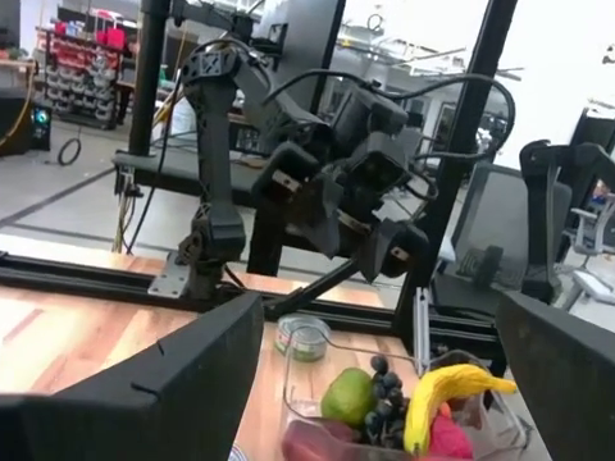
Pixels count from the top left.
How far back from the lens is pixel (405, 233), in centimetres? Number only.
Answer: 42.3
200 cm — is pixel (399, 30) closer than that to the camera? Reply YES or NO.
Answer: NO
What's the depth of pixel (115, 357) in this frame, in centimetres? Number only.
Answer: 57.1
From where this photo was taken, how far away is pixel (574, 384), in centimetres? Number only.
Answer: 7.3
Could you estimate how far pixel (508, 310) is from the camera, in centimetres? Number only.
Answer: 9.8
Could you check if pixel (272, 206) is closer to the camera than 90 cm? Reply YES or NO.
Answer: YES
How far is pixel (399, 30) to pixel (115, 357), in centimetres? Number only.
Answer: 401.7
